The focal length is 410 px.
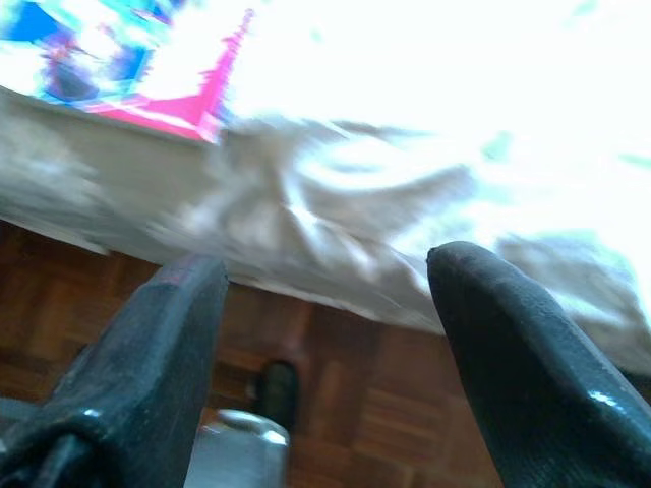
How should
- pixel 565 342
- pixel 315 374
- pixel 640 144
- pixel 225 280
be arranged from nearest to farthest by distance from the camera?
pixel 565 342 < pixel 225 280 < pixel 640 144 < pixel 315 374

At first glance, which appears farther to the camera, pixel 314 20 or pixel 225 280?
pixel 314 20

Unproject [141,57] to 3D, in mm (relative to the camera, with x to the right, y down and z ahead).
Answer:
(-111, -112, 252)

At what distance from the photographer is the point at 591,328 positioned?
0.265 m

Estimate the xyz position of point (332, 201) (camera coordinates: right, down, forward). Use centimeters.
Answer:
(0.7, -2.3, 26.0)

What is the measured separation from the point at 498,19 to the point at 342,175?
0.135 m

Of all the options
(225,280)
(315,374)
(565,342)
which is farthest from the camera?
(315,374)

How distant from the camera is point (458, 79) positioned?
248 millimetres

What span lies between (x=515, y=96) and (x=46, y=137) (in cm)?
30.3

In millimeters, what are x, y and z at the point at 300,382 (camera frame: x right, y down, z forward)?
(-36, 244, 688)

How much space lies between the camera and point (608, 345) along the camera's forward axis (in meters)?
0.271

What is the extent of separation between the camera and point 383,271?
27.6 centimetres

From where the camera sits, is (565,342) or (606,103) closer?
(565,342)

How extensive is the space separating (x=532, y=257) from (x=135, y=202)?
0.884 ft

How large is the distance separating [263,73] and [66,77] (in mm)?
124

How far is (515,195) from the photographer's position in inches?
9.77

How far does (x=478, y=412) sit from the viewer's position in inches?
3.14

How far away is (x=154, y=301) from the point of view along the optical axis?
6.8cm

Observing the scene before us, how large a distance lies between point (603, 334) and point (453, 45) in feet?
0.693

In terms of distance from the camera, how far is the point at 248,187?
0.867 feet

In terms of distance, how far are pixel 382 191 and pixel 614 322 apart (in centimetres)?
17.2

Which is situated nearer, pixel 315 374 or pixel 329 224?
pixel 329 224

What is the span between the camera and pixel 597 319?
261 millimetres
